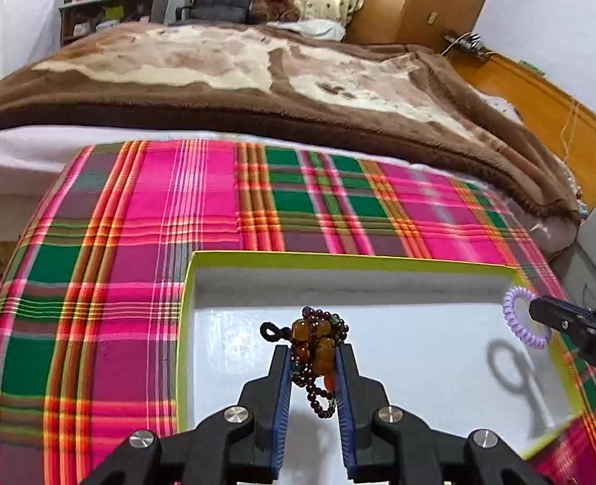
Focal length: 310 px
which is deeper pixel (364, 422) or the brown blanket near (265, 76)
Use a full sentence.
Of pixel (364, 422) and the brown blanket near (265, 76), the more distant from the viewpoint is the brown blanket near (265, 76).

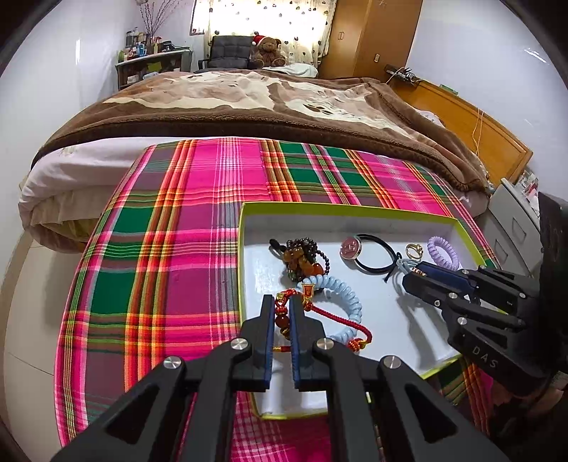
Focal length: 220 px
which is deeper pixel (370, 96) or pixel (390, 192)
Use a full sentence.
Of pixel (370, 96) and pixel (390, 192), the more distant from the viewpoint is pixel (370, 96).

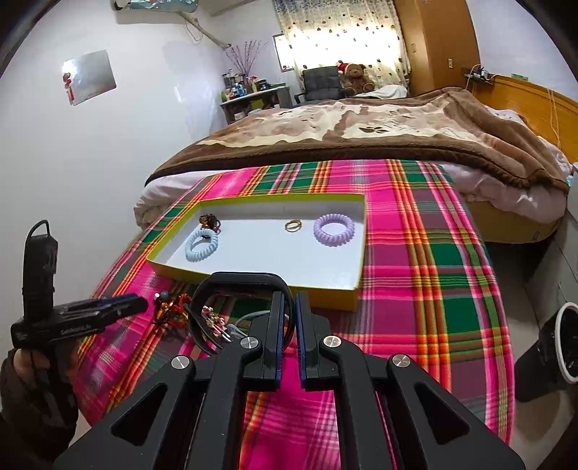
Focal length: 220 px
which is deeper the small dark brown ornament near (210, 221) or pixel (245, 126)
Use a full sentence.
Of the small dark brown ornament near (210, 221) and pixel (245, 126), the more distant from the viewpoint is pixel (245, 126).

